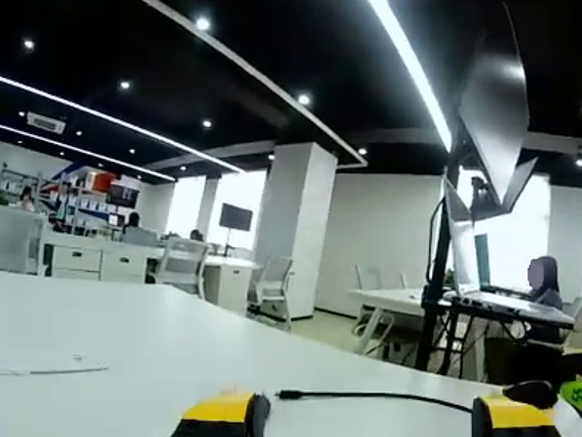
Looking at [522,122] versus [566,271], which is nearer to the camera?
[522,122]

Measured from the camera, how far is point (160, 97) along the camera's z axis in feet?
12.728

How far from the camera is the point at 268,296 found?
10.667 feet

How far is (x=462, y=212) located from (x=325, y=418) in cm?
55.7

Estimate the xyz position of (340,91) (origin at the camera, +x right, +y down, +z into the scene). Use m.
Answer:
(0.502, -1.456, 3.324)

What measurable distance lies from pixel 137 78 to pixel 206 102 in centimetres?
105.4

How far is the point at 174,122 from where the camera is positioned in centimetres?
468.4

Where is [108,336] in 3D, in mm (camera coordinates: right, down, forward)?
(-316, 177, 423)

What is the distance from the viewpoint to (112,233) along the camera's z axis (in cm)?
408.0

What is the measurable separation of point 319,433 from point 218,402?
0.234m

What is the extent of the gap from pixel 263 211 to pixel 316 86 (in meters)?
1.982

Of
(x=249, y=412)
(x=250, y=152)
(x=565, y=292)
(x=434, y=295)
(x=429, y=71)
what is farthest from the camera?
(x=250, y=152)

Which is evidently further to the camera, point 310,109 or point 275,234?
point 275,234

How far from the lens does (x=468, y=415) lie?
28.9cm

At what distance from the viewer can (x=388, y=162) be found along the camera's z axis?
4879 millimetres

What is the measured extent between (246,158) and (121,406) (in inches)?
225.55

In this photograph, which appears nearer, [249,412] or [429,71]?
[249,412]

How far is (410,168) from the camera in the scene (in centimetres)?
465.2

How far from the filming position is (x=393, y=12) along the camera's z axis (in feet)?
5.119

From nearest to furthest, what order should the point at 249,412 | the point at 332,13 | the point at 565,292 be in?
1. the point at 249,412
2. the point at 332,13
3. the point at 565,292

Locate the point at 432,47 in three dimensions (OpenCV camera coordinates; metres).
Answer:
(1.119, -1.519, 2.186)

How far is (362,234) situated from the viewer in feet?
16.000

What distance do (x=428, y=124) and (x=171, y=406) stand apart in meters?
3.991
